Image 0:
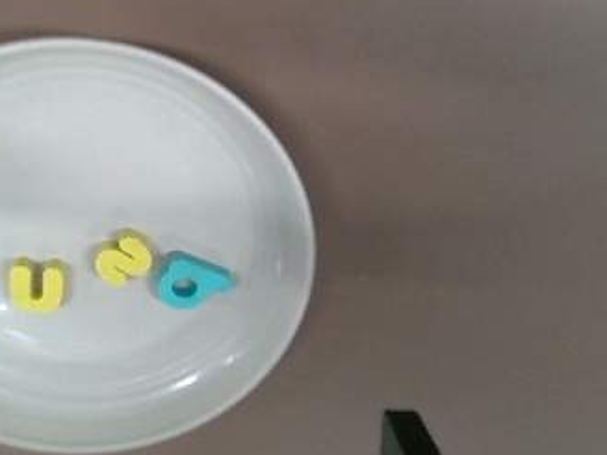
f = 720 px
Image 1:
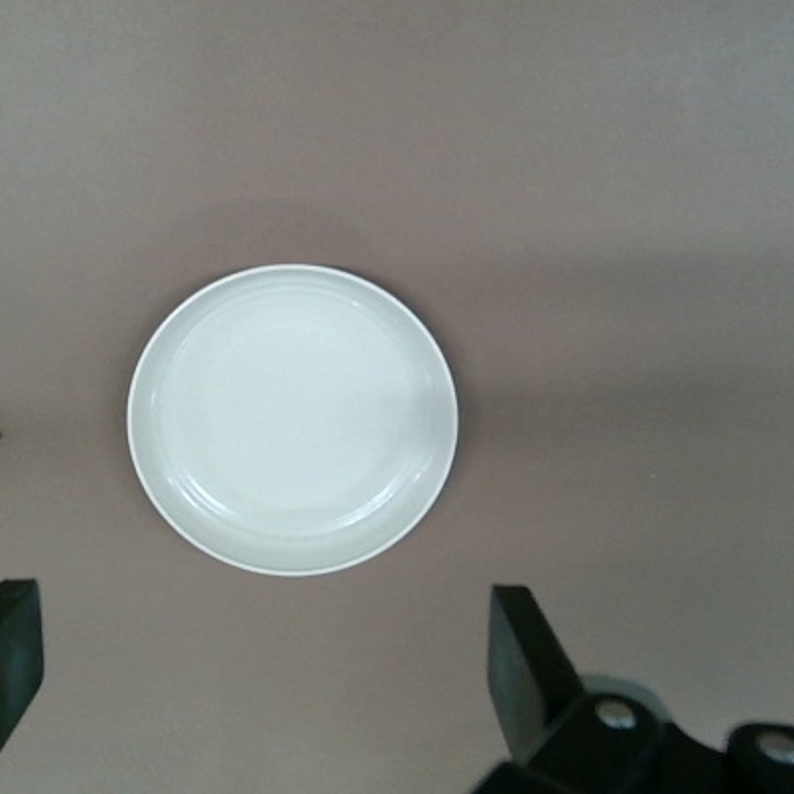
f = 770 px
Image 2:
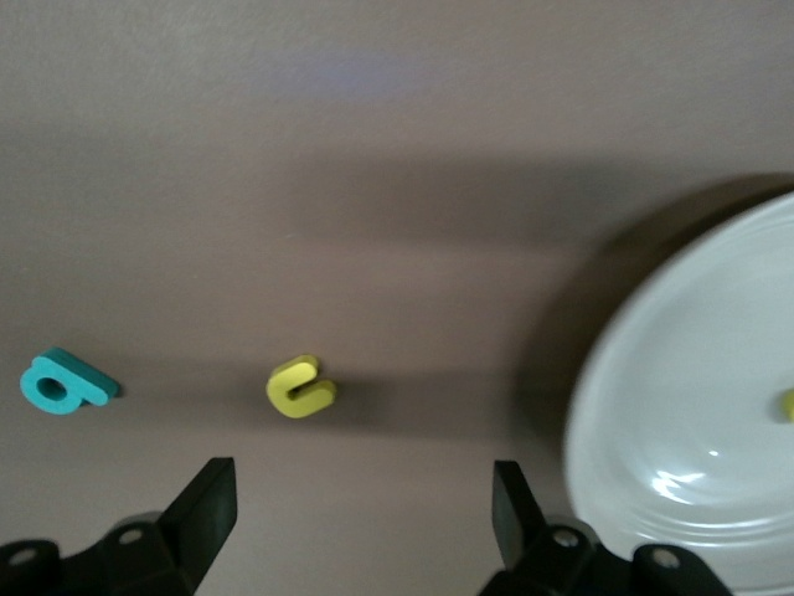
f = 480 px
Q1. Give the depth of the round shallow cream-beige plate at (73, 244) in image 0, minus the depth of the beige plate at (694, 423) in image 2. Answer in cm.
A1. 10.5 cm

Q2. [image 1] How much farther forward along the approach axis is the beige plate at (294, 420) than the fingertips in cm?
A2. 31.3 cm

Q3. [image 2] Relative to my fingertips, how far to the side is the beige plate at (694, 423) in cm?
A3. right by 14.4 cm

